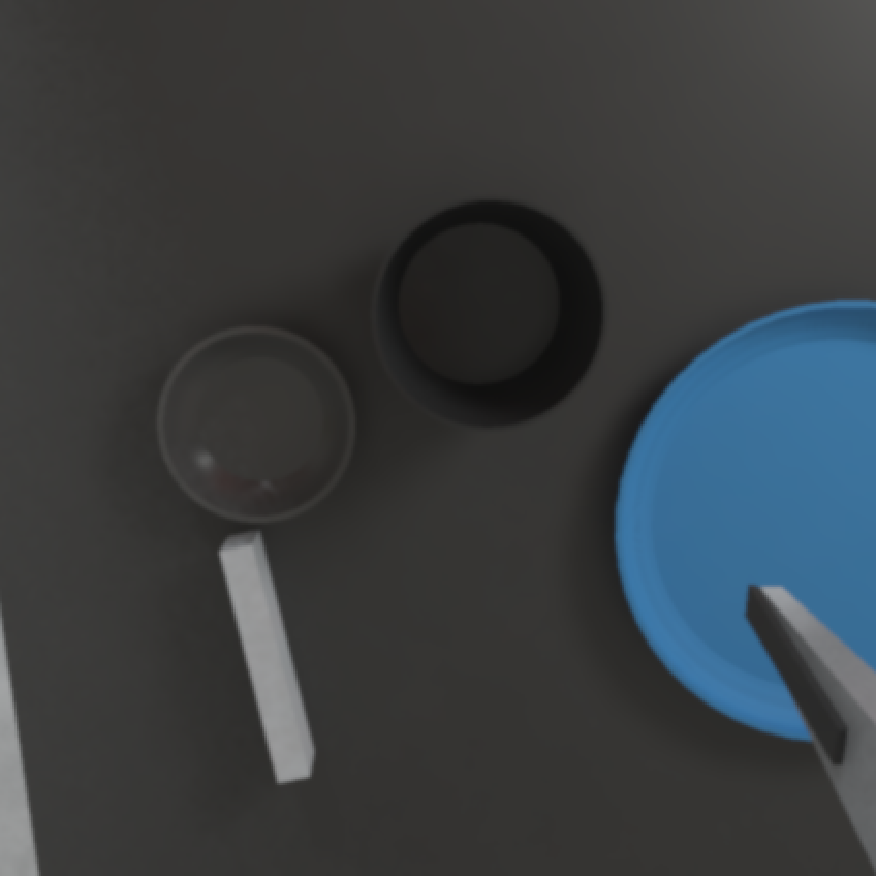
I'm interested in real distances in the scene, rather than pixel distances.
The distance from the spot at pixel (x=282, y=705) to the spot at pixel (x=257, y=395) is 12.8 centimetres.
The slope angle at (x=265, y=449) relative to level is 0 degrees.
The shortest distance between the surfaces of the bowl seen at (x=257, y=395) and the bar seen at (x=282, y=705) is 0.8 centimetres.
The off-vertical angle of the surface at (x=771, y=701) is 62 degrees.
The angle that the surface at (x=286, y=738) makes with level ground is 1 degree.
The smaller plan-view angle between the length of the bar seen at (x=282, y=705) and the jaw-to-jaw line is 77 degrees.
